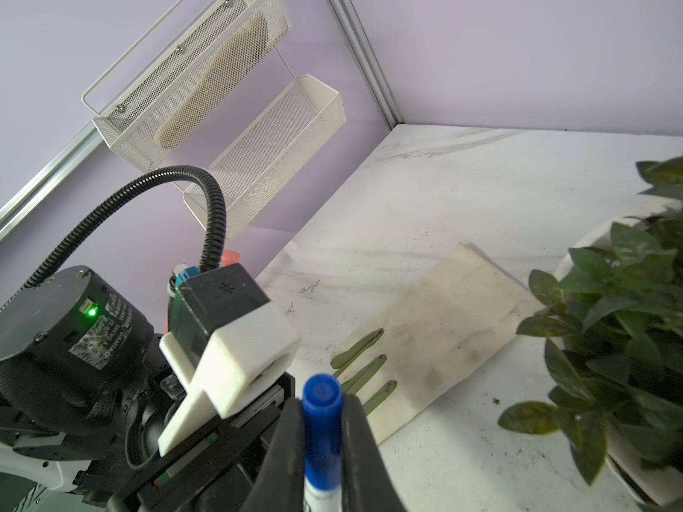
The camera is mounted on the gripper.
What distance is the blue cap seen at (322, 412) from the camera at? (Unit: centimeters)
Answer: 8.0 centimeters
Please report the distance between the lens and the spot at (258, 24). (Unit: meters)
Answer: 0.406 meters
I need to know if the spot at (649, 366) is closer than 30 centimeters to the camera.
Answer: yes
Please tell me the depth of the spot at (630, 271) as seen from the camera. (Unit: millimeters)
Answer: 128 millimeters
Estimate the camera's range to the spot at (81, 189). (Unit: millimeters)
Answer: 475 millimeters
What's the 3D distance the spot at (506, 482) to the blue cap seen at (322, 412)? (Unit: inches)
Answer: 10.3 inches
